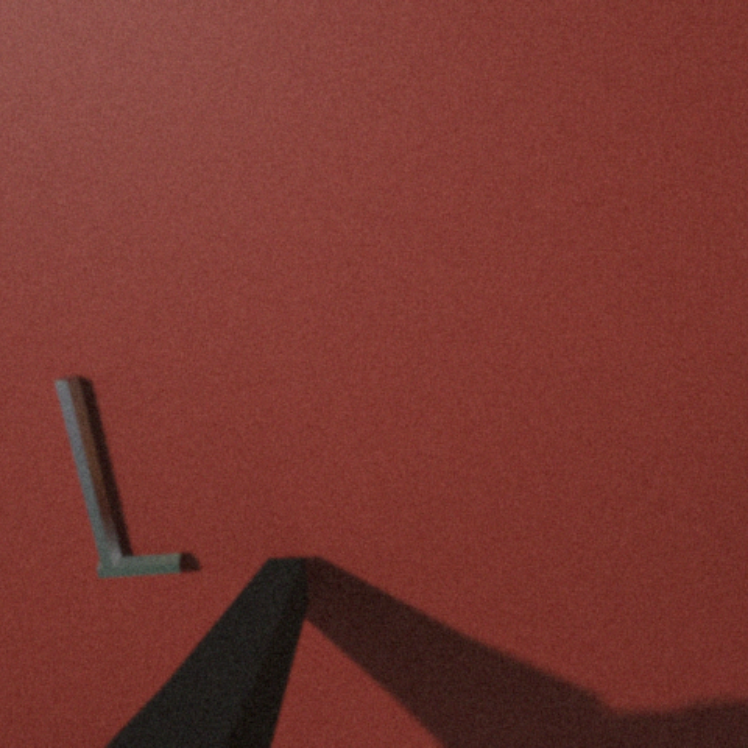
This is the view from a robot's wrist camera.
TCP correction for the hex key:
Left by 7.1 cm; up by 1.5 cm.
